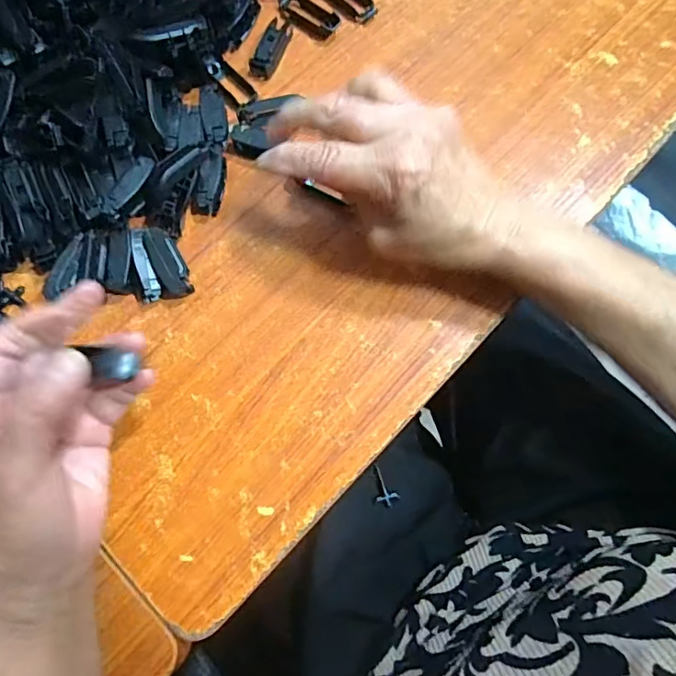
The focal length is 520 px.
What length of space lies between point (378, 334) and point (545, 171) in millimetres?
172

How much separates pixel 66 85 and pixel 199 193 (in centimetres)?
11.5

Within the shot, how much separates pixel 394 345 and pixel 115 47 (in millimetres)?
277

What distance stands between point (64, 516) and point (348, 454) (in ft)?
0.51

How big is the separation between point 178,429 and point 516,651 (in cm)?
21.9

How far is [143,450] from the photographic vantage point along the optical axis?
1.070 feet

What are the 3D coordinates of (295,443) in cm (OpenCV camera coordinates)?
(-2.6, 6.5, 32.6)

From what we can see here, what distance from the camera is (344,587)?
376 mm

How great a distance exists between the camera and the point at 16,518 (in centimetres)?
23.6

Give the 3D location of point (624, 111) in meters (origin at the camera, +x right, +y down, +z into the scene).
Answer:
(0.212, -0.168, 0.377)

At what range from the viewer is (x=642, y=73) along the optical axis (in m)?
0.39

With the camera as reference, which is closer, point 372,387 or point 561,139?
point 372,387

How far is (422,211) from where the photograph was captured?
275mm

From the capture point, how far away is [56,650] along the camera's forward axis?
257 millimetres

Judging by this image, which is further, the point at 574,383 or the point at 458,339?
the point at 574,383

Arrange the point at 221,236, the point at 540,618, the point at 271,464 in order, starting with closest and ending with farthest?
the point at 540,618 → the point at 271,464 → the point at 221,236

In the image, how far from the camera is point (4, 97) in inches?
13.44

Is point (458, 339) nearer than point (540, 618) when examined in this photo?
No

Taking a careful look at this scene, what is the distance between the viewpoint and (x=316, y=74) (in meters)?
0.40

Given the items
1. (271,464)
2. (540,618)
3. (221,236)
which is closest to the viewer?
(540,618)

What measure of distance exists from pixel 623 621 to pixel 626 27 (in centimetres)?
41.2

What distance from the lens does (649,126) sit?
371 millimetres

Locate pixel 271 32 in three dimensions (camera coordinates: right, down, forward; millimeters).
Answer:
(-51, -236, 388)
